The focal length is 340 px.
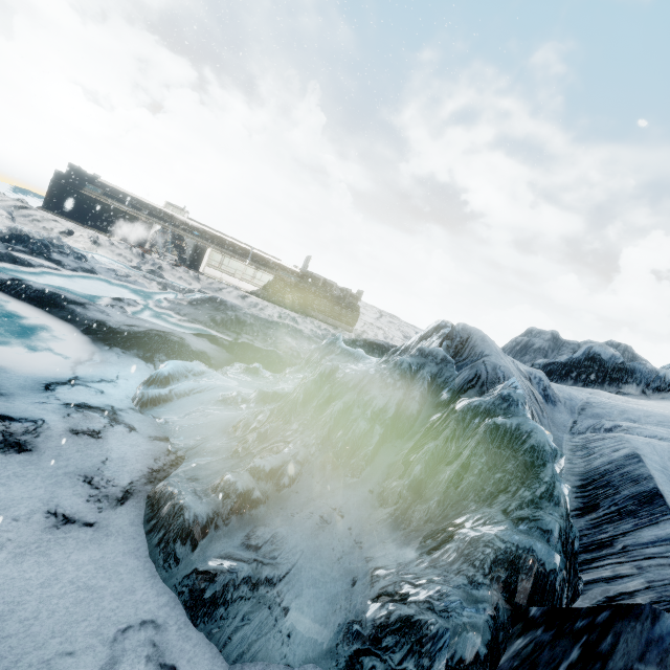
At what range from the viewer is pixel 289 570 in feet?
14.4

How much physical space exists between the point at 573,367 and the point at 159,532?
58.7ft

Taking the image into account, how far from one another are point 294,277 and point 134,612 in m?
35.9

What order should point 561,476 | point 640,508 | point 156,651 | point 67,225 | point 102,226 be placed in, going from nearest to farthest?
point 156,651 → point 561,476 → point 640,508 → point 67,225 → point 102,226

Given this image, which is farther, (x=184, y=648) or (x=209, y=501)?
(x=209, y=501)

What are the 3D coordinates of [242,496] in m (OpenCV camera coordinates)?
(-1.42, 2.48, 5.14)

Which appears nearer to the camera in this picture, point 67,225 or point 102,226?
point 67,225

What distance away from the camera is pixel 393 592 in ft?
13.1

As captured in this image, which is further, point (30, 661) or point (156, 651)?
point (156, 651)

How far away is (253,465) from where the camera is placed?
5.52 metres

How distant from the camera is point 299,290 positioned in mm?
38000

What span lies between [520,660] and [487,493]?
164 cm

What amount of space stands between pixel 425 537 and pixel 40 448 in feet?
20.7

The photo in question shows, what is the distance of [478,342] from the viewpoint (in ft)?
26.9

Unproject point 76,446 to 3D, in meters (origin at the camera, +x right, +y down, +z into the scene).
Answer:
(-4.62, 1.99, 5.99)

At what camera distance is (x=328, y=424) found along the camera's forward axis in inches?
242

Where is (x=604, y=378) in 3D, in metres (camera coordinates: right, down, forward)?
(12.37, 1.99, 15.38)

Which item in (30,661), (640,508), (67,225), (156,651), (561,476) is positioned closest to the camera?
(30,661)

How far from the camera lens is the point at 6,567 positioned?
3967mm

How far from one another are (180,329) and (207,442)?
11757mm

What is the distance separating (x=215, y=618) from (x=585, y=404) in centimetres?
1051

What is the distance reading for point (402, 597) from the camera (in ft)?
12.8

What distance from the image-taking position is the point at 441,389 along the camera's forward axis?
688 cm
